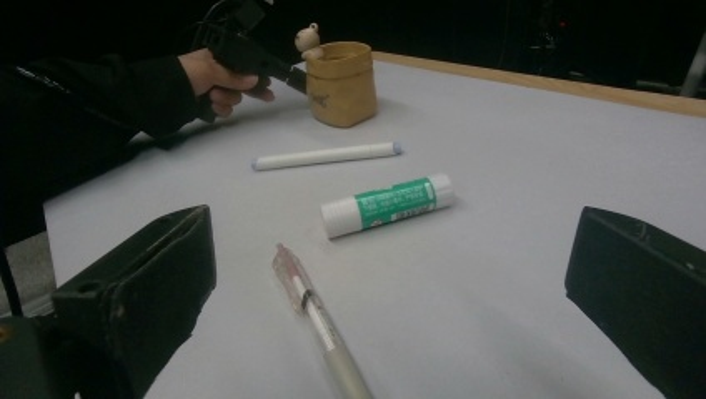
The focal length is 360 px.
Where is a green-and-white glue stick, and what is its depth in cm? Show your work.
Position in the image: (387, 203)
Opposite edges: (323, 222), (451, 188)
Size in the image = √((451 − 323)² + (222 − 188)²) = 132 px
True size ≈ 9.5 cm
Distance from the camera = focal length × true size ÷ size in the image = 360 × 9.5 ÷ 132 = 25.9 cm
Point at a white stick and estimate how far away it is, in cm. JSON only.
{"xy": [325, 155], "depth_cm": 34.6}
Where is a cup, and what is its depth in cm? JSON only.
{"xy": [342, 82], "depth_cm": 38.4}
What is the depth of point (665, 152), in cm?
29.5
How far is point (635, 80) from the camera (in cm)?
148.9
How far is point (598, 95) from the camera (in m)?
0.443
